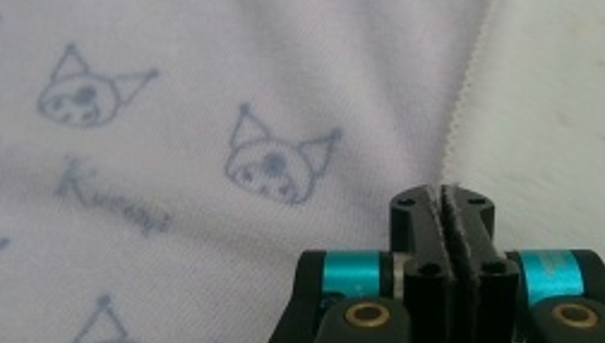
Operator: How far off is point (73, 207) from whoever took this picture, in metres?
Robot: 0.133 metres
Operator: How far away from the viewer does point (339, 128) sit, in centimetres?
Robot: 13.3 centimetres
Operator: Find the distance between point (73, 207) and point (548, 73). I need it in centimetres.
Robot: 12.3 centimetres
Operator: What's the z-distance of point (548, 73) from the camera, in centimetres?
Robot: 13.1 centimetres
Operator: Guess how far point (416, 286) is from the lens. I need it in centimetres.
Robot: 7.5 centimetres
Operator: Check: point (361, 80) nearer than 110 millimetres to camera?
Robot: no
